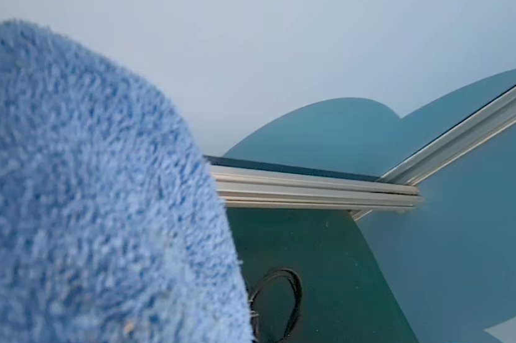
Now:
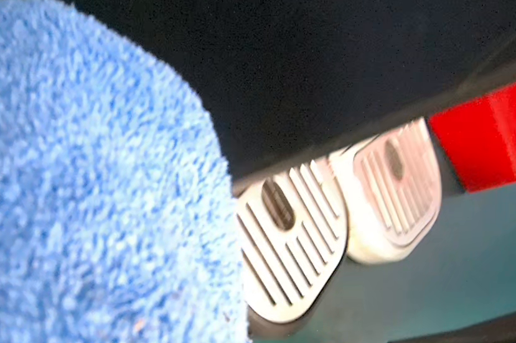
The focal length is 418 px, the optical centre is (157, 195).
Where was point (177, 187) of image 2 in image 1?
moved
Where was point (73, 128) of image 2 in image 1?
moved
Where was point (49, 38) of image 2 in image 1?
moved
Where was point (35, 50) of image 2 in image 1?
moved
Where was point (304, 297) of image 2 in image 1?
out of view
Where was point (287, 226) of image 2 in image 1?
out of view
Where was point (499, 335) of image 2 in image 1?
out of view
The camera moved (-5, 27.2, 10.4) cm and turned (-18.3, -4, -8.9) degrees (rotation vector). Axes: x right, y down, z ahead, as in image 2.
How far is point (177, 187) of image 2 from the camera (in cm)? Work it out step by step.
Match in image 1: it moved, so can't triangulate
Depth by eye ~ 6.7 cm
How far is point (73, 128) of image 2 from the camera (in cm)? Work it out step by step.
Match in image 1: it moved, so can't triangulate
Depth by eye ~ 6.3 cm
